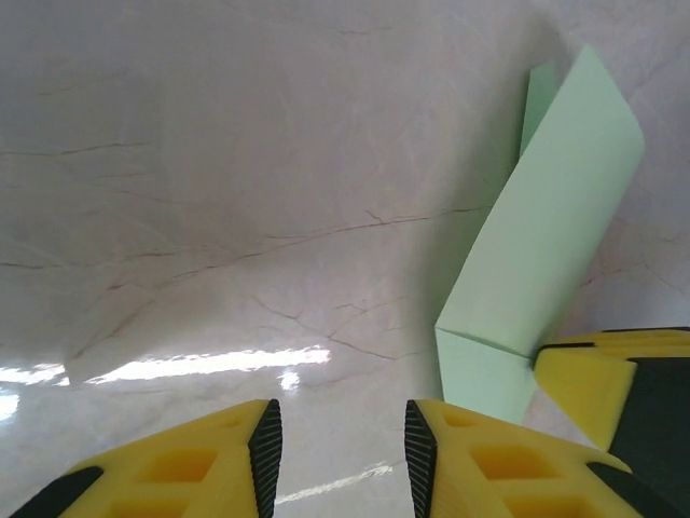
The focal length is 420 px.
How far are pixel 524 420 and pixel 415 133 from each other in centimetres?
15.6

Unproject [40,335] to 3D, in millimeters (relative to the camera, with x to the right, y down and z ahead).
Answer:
(-68, 17, 96)

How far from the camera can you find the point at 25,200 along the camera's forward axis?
0.287ft

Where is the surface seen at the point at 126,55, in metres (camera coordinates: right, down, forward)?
(-0.045, -0.043, 0.089)

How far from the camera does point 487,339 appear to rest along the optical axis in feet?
0.55

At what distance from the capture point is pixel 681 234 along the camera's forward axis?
0.761ft

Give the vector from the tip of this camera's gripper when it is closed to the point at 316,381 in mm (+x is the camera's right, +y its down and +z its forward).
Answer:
(-8, 4, 45)

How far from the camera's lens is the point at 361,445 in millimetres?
157

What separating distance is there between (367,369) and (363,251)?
43 mm

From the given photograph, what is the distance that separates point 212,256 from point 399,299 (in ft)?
0.21

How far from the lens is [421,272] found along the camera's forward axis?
14.6 centimetres

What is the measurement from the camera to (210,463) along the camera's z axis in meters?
0.07

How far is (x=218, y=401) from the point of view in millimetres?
123

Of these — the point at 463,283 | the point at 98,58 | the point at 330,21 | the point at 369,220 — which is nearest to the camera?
the point at 98,58

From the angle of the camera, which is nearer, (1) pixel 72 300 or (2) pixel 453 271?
(1) pixel 72 300

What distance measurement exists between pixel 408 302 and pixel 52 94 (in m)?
0.11

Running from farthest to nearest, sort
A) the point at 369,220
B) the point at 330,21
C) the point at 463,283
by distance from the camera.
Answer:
the point at 463,283 → the point at 369,220 → the point at 330,21

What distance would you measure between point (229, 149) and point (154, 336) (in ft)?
0.17

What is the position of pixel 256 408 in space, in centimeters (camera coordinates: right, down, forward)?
(-1.6, 2.9, 8.2)

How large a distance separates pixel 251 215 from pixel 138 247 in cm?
2.9

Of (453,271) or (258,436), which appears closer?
(258,436)

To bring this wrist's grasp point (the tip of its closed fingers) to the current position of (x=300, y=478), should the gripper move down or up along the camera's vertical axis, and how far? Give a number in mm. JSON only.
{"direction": "down", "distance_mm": 41}

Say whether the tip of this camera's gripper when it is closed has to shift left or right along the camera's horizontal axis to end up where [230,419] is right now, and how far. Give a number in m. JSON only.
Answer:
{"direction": "left", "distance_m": 0.021}

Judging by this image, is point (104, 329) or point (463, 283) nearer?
point (104, 329)

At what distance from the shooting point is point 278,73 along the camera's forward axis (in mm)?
105

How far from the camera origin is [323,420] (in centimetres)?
14.4

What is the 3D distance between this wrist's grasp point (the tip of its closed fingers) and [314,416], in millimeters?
52
